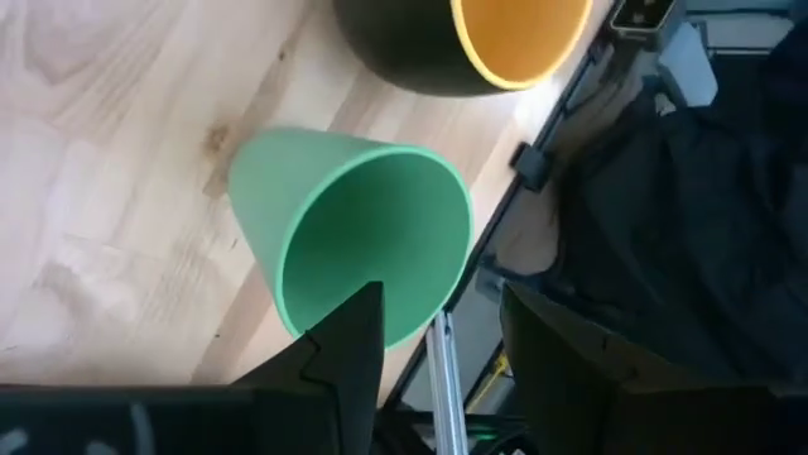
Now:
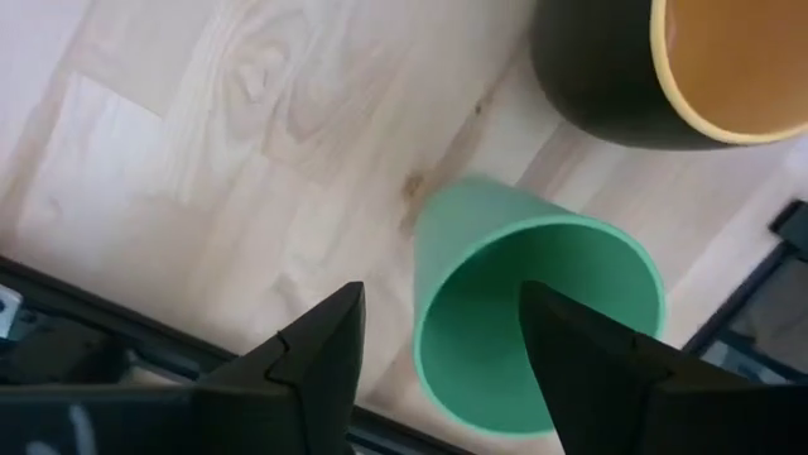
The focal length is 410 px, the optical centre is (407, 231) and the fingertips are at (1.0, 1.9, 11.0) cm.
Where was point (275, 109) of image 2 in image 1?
[0, 35]
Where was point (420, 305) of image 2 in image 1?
[270, 259]
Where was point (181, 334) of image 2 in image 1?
out of view
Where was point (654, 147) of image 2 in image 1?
[441, 94]
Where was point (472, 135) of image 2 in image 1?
[278, 83]
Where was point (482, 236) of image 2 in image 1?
[326, 175]
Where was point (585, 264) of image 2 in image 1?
[410, 194]
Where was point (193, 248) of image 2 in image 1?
out of view
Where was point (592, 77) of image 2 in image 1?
[398, 25]
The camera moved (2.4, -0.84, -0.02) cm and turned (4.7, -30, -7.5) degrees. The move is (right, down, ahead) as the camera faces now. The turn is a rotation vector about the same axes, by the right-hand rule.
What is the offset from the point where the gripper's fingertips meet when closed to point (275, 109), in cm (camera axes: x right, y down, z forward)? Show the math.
Same point in image 1: (0, 35)
Lens distortion: small
With the camera's turn undone = (0, 35) rotated by (-4.7, 30, 7.5) degrees = (321, 94)
Disparity in x = 321 - 275 = 46 px
Pixels from centre = 321 - 407 = -86 px
Depth = (focal length * move right - pixels from centre * move ahead) / disparity = (410 * 2.4 - (-86) * (-0.02)) / 46 = (984 - 1.72) / 46 = 982.28 / 46 = 21.4 cm
Right of the camera = (x - centre x) * depth / focal length = (275 - 407) * 21.4 / 410 = -6.9 cm
Down from the camera = (y - centre y) * depth / focal length = (109 - 231) * 21.4 / 410 = -6.4 cm
Offset = (right, down, depth) - fingertips = (-6.9, -6.4, 21.4) - (1.0, 1.9, 11.0) = (-7.9, -8.3, 10.4) cm
Between the fingers? no
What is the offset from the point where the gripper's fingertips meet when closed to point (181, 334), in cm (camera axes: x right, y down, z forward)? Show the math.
Same point in image 1: out of view, so can't triangulate
Depth ≈ 25.8 cm
Right of the camera ≈ -14.4 cm
Down from the camera ≈ 6.5 cm
Offset = (right, down, depth) - fingertips = (-14.4, 6.5, 25.8) - (1.0, 1.9, 11.0) = (-15.4, 4.6, 14.8) cm
Between the fingers? no
